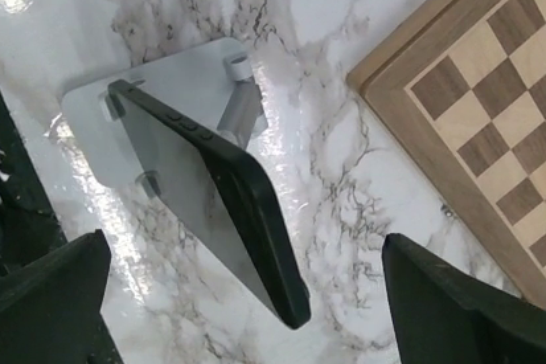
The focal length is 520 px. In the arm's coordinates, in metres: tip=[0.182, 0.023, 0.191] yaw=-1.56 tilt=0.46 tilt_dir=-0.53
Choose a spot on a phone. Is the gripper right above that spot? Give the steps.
Phone: at (217, 203)
Going straight down, the gripper lands at: (232, 212)
Offset right in the image ≈ -0.002 m
Offset up in the image ≈ -0.005 m
Image right, in the arm's axes = (cos(yaw), sin(yaw)) = (cos(-1.56), sin(-1.56)) = (0.011, -1.000)
Image up, in the arm's axes = (-sin(yaw), cos(yaw)) = (1.000, 0.011)
Move = offset right × image right + offset up × image up = -0.002 × (0.011, -1.000) + (-0.005) × (1.000, 0.011) = (-0.005, 0.002) m
Target = tip + move = (0.182, 0.023) + (-0.005, 0.002) = (0.177, 0.025) m
Length of the move = √((-0.005)² + 0.002²) = 0.005 m
Lined up (within 0.02 m)? 0.005 < 0.02, so yes
